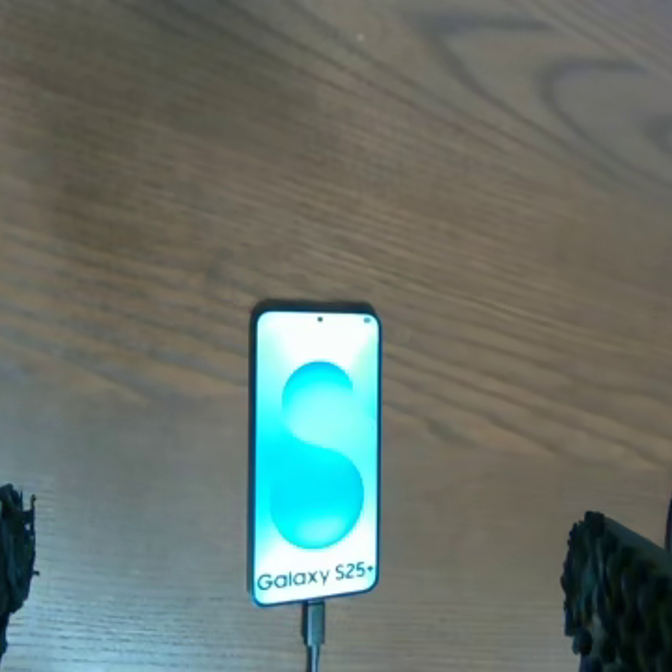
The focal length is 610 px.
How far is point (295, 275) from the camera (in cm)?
33.8
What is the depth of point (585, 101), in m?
0.42
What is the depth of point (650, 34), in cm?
44.6
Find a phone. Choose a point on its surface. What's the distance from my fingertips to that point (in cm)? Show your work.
Where the fingertips would meet: pixel (291, 551), depth ~ 9.5 cm
Phone: pixel (316, 338), depth ~ 33.2 cm
Forward = object depth - fingertip depth = 33.2 - 9.5 = 23.7 cm
Right of the fingertips ~ 1.1 cm
Down from the fingertips ~ -3.3 cm
Straight-line distance = sqrt(forward**2 + right**2 + down**2) = sqrt(23.7**2 + 1.1**2 + (-3.3)**2) = 24.0 cm
